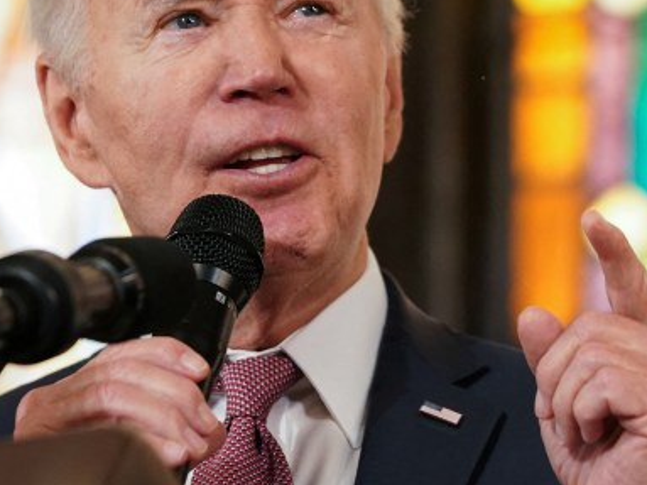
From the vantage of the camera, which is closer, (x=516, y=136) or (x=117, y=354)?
(x=117, y=354)

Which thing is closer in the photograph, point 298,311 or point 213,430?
point 213,430

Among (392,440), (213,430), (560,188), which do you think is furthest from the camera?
(560,188)

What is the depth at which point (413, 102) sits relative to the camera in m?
9.38

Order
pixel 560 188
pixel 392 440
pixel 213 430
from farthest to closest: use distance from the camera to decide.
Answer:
pixel 560 188
pixel 392 440
pixel 213 430

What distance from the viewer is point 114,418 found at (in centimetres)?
456

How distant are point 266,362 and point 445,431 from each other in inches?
9.0

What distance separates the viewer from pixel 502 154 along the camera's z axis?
30.5 ft

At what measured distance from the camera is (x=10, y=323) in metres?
4.02

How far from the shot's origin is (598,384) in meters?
4.82

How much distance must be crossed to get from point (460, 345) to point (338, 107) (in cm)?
42

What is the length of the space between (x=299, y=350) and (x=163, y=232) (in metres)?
0.22

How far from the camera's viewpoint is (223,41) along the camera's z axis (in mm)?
5972

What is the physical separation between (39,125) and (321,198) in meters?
4.90

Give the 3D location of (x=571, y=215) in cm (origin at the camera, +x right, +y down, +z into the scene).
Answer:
(44, -5, 915)

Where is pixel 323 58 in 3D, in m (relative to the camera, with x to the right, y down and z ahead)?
(0.00, -0.21, 6.02)

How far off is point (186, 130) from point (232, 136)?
99 mm

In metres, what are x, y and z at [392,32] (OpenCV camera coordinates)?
(0.09, -0.26, 6.47)

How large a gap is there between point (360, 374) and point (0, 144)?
15.8 ft

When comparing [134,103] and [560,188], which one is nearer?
[134,103]

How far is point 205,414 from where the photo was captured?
4.42 metres

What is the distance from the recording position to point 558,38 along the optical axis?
9251 mm

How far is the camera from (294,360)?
5944mm
